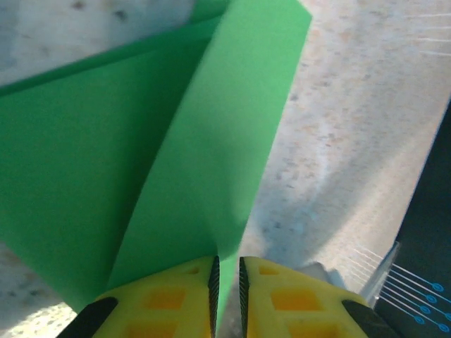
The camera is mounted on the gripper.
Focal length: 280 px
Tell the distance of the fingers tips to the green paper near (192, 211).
2.4 centimeters
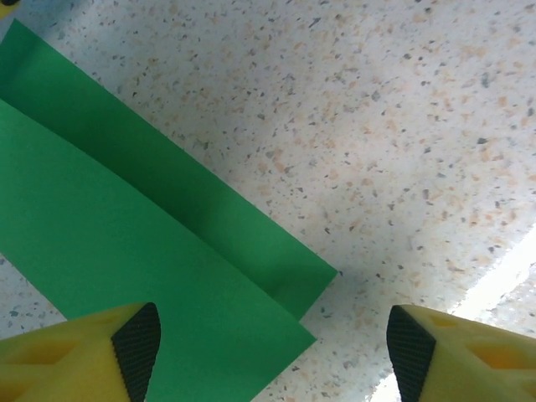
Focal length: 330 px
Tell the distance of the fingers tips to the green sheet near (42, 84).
15.7 centimeters
